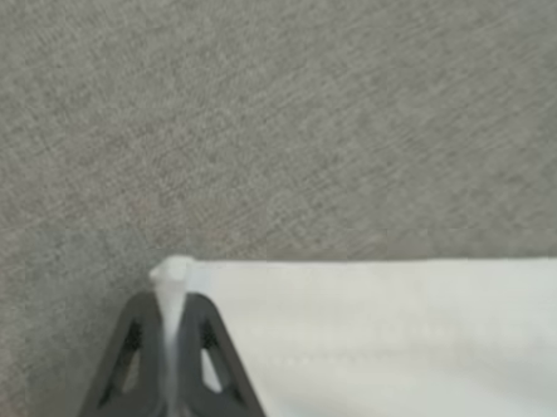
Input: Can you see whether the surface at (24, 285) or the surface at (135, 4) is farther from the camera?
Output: the surface at (135, 4)
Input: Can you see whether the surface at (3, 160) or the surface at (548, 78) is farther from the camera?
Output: the surface at (548, 78)
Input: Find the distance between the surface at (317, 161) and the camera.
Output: 13.0 centimetres
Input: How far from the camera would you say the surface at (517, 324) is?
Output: 12.7 centimetres
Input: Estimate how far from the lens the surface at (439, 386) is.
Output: 11.9 centimetres
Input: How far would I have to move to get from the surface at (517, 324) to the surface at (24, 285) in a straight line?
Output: 9.5 centimetres
